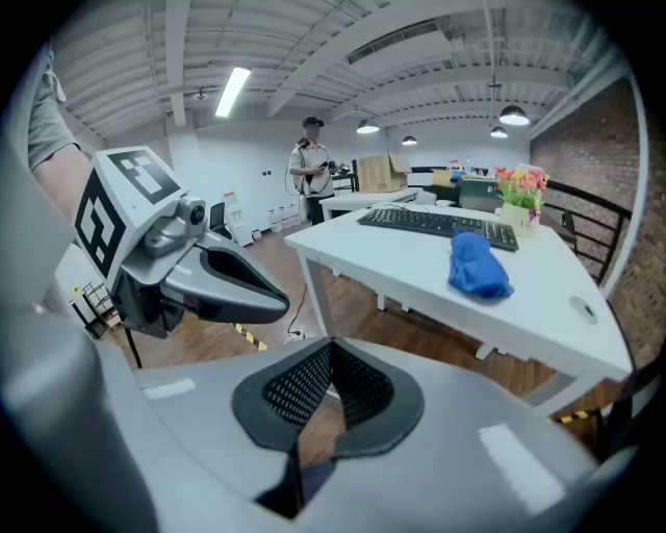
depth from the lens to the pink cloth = Not in this picture
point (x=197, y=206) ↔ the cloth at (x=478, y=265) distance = 32.5 centimeters
